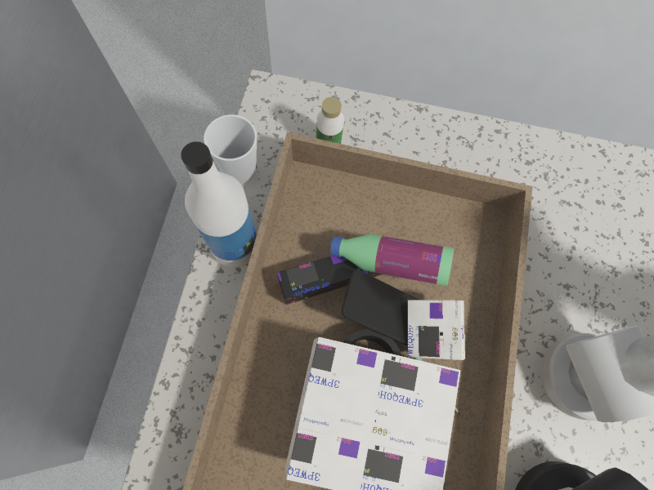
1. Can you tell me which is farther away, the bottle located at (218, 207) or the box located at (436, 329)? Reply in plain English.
It's the box.
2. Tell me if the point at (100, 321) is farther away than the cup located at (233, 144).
Yes.
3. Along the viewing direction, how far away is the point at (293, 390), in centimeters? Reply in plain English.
Estimated at 71.5 centimetres.
